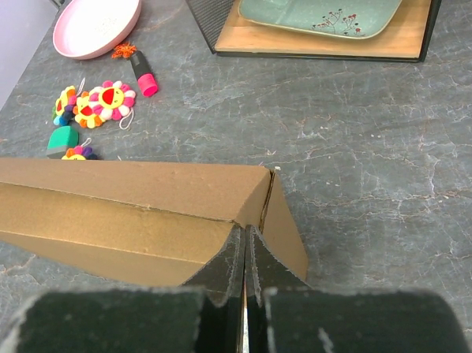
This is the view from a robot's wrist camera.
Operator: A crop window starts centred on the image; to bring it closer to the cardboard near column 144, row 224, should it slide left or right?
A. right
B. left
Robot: B
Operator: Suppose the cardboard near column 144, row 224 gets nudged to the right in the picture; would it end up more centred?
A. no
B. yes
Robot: B
